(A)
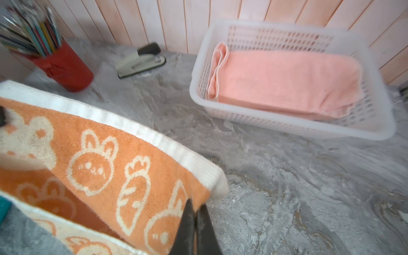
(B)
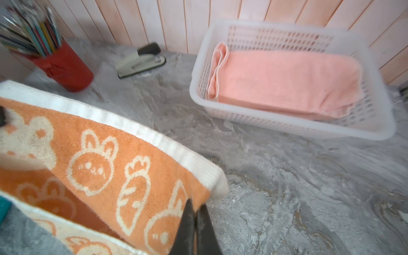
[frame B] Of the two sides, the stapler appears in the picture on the left.
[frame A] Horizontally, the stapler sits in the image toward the left.
